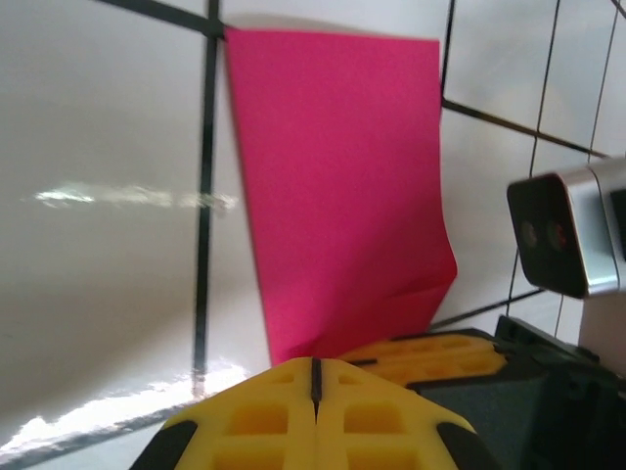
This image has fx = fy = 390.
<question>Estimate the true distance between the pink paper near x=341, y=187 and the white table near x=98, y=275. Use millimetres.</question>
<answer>77 mm</answer>
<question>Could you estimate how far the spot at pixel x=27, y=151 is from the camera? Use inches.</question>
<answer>3.0 in</answer>
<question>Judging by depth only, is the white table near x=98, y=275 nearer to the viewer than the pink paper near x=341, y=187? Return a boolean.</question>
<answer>true</answer>
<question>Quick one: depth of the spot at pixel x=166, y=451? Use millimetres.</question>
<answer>57 mm</answer>
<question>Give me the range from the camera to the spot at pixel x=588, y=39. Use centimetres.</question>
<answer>24.5 cm</answer>
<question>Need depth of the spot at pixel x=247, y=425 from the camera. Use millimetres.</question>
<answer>74 mm</answer>
